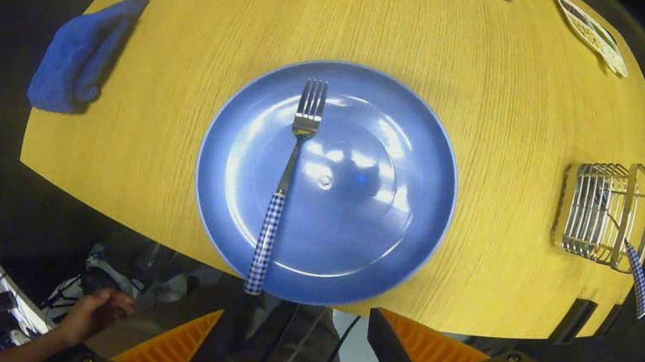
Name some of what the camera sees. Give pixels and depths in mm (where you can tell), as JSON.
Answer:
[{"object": "wire cutlery holder", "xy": [598, 211]}, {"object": "checked handle", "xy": [639, 282]}, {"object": "round blue plate", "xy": [381, 232], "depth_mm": 215}, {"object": "fork", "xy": [286, 186], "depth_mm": 207}, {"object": "blue cloth", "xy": [84, 57]}]

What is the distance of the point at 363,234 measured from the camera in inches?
8.52

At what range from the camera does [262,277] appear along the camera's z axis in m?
0.190

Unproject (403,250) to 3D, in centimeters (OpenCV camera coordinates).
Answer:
(6.5, 6.2, 20.5)

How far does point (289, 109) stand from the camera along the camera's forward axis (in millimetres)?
218

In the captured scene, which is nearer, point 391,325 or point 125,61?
point 391,325

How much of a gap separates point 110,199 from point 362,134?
0.286 meters

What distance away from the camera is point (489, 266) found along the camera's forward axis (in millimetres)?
212

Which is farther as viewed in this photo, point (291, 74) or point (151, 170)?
point (151, 170)

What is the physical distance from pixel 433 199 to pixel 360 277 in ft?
0.306

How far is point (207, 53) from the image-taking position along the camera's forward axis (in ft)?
0.773

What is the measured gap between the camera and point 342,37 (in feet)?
0.732

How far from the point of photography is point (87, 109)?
0.255m

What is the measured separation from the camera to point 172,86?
0.239 m

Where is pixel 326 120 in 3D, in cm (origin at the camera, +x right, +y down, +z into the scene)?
(0.4, -5.6, 21.9)

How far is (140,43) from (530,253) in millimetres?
517

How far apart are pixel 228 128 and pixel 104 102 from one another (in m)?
0.212

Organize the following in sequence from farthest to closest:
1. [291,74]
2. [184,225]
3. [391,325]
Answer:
[184,225]
[291,74]
[391,325]
